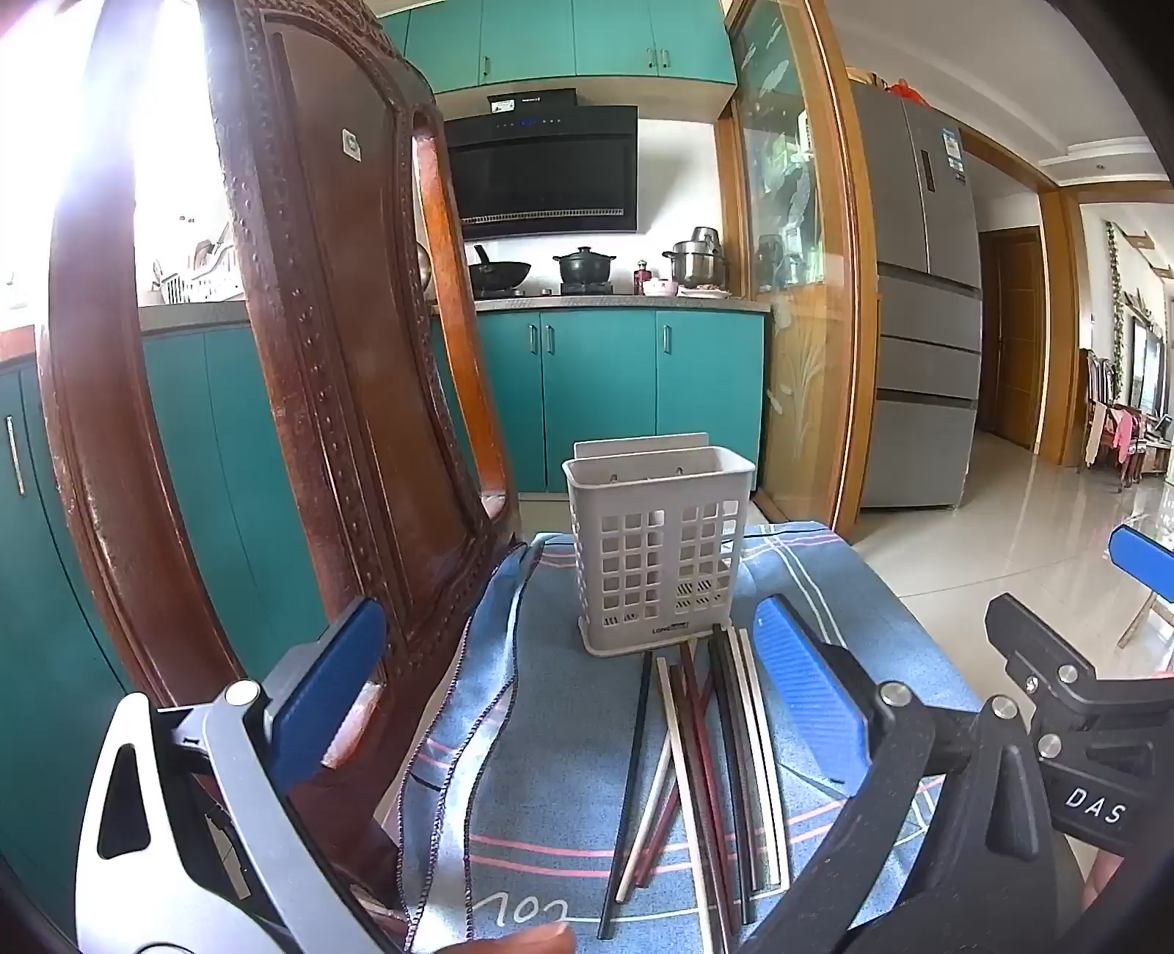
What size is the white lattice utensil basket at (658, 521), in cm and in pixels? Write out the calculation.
True size ~ 18.5 cm
Edges: (655, 439), (676, 642)
Size in the image = sqrt((676 - 655)**2 + (642 - 439)**2) = 204 px
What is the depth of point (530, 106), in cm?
148.4
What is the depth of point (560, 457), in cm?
177.0
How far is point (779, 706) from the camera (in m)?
0.286
